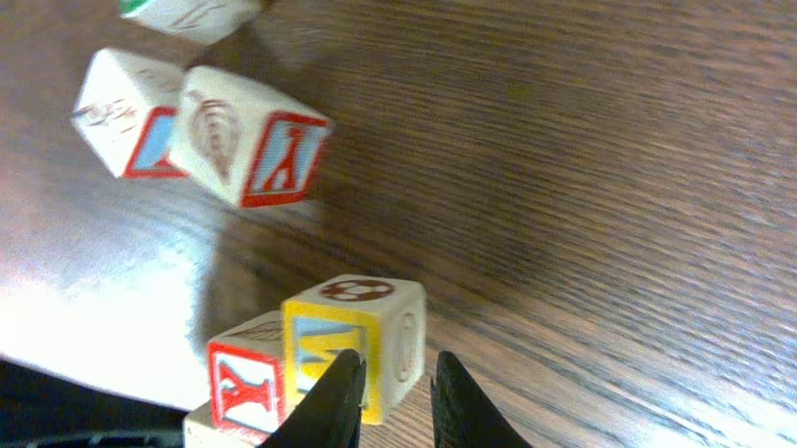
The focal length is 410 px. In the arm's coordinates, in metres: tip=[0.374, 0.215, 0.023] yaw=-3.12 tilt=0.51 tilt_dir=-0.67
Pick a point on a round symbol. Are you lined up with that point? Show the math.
Round symbol: at (350, 290)
Going straight down, the gripper lands at: (424, 338)
Error right in the image ~ -0.022 m
Error up in the image ~ 0.012 m
Image right, in the arm's axes = (cos(yaw), sin(yaw)) = (cos(-3.12), sin(-3.12)) = (-1.000, -0.022)
Image up, in the arm's axes = (-sin(yaw), cos(yaw)) = (0.022, -1.000)
Move = error right * image right + error up * image up = -0.022 * (-1.000, -0.022) + 0.012 * (0.022, -1.000) = (0.022, -0.012) m
Target = tip + move = (0.374, 0.215) + (0.022, -0.012) = (0.396, 0.203) m
Distance to move = sqrt(0.022**2 + (-0.012)**2) = 0.025 m
Lined up (within 0.02 m)? 0.025 >= 0.02, so no
